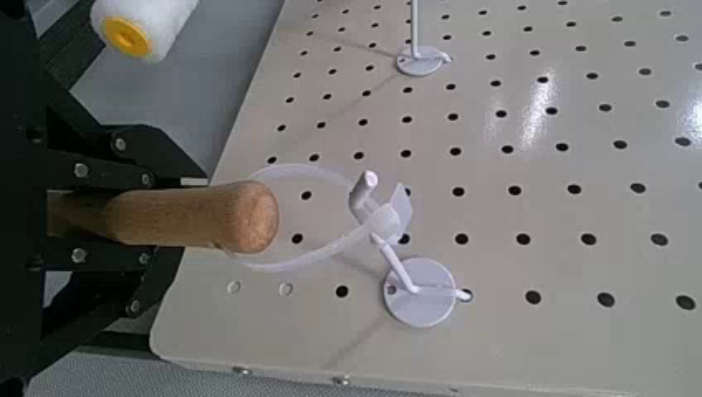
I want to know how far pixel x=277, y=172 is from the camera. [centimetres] 22.7 centimetres
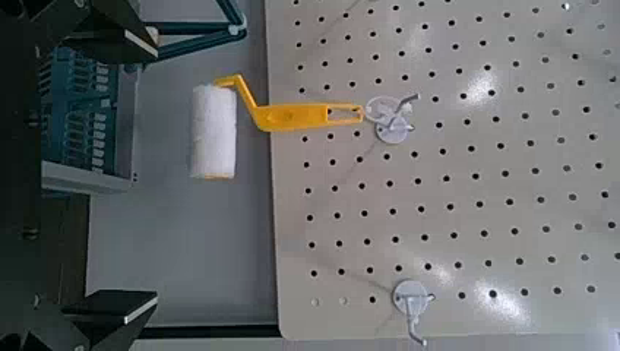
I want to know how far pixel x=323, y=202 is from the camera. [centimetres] 34.0 centimetres
